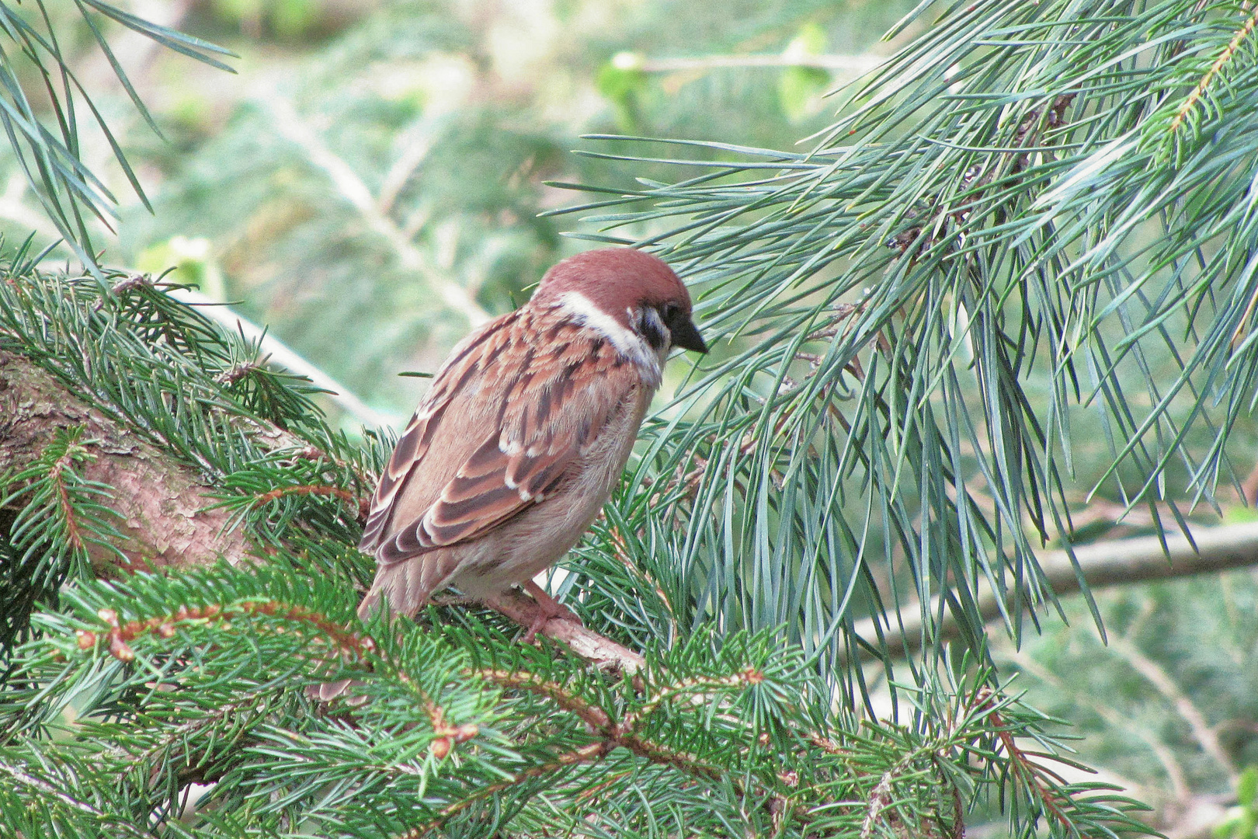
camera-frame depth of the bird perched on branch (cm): 36.8
